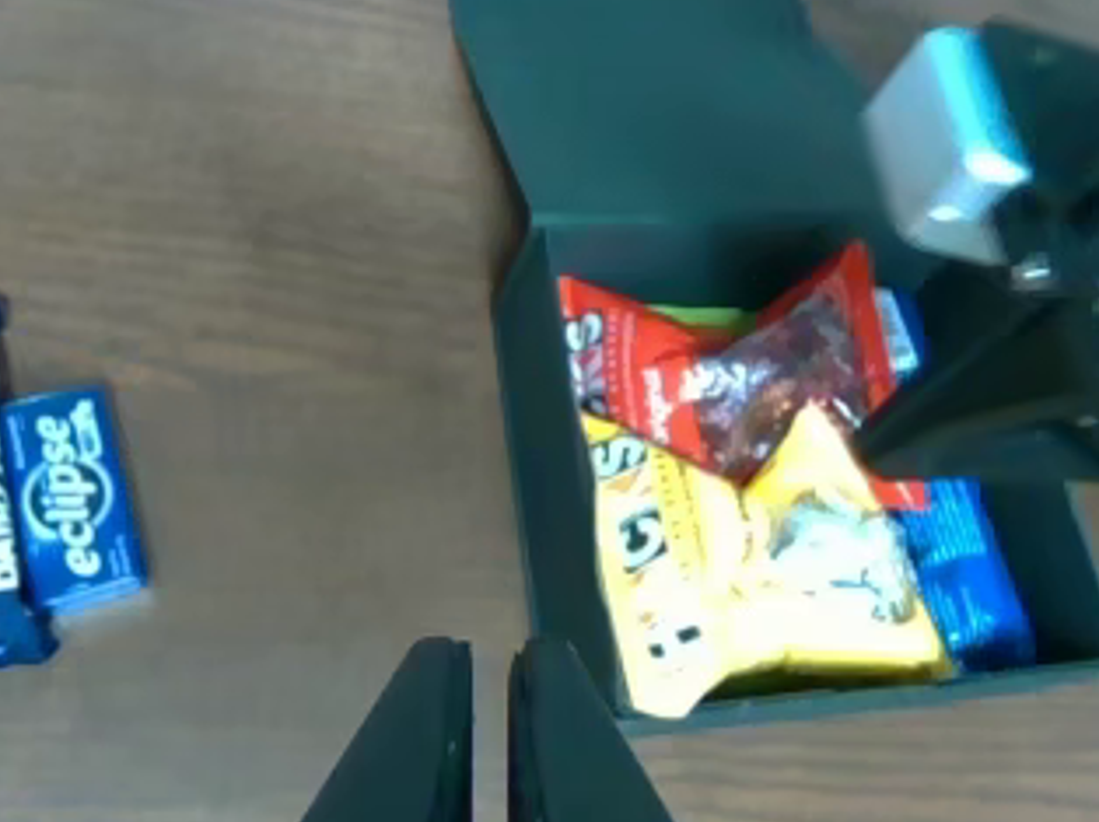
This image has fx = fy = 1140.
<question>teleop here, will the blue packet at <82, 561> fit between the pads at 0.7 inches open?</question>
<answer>No</answer>
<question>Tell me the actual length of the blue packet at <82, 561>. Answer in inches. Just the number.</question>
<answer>3.1</answer>
